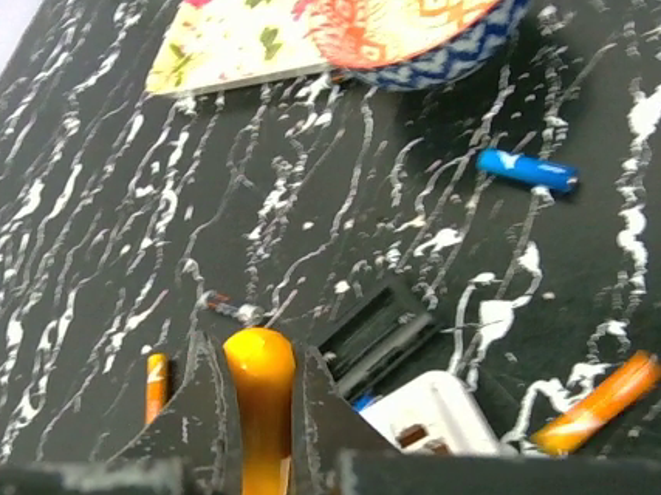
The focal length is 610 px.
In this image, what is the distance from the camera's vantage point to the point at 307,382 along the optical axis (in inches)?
4.44

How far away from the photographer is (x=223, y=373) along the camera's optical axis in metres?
0.113

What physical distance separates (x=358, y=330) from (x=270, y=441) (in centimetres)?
16.3

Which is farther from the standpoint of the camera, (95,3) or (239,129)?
(95,3)

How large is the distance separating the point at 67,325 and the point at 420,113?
0.278m

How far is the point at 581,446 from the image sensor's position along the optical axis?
0.718 feet

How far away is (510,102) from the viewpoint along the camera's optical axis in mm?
305

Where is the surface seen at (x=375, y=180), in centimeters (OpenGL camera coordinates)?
(2.3, 3.5, -32.8)

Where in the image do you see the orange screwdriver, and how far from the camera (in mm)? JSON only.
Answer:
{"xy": [257, 359], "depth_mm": 120}

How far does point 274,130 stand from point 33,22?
532mm

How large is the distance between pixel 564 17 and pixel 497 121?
0.205ft

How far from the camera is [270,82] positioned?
416 millimetres

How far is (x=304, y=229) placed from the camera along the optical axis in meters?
0.337

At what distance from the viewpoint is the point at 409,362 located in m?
0.267

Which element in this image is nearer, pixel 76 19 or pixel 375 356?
pixel 375 356

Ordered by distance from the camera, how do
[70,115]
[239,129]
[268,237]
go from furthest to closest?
[70,115] > [239,129] > [268,237]

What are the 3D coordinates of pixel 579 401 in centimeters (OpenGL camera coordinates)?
(9.1, -5.7, -22.5)

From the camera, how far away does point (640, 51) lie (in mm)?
281
